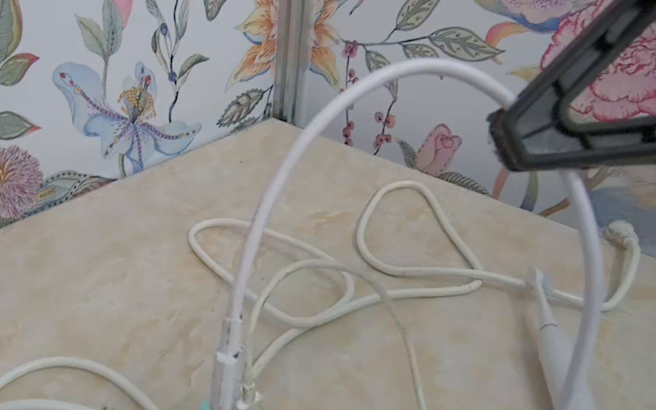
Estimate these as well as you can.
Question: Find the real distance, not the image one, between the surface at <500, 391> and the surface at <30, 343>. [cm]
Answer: around 35.6 cm

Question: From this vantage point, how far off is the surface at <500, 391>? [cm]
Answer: around 40.1 cm

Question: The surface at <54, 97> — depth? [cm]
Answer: around 52.9 cm

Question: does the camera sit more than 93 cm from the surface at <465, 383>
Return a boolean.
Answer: false

